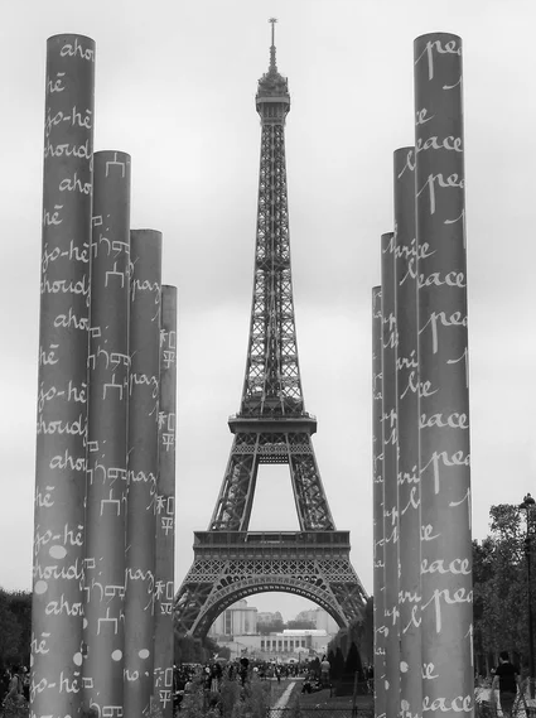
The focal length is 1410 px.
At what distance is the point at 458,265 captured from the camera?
15.3 metres

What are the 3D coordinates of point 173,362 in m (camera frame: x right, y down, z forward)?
(-1.79, 0.07, 26.69)

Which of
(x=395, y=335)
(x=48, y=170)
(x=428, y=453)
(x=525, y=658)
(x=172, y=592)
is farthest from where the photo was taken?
(x=525, y=658)

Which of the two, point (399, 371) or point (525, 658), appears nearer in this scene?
point (399, 371)

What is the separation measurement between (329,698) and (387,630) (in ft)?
76.3

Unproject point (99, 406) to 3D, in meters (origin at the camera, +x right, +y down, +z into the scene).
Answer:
(-2.37, 0.67, 19.73)

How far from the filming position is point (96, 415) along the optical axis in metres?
19.7

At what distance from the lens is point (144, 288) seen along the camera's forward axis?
882 inches

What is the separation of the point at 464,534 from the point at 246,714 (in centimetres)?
1053

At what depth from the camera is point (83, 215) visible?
17.9 metres

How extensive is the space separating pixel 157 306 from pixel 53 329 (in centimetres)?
513

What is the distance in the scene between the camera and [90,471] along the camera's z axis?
19.7 m

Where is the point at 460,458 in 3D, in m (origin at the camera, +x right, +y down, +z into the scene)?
(2.05, 1.06, 14.94)

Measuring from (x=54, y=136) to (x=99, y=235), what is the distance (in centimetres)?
232

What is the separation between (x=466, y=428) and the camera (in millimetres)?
14991

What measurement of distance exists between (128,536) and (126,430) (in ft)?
7.16

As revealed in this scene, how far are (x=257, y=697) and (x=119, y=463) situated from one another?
7.30m

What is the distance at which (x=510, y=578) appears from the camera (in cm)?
6916

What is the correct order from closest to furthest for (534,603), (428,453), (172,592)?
(428,453), (172,592), (534,603)

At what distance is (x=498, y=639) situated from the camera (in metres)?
69.6

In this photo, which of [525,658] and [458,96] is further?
[525,658]

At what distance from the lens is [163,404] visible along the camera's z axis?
87.6ft

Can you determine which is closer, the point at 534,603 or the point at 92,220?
the point at 92,220
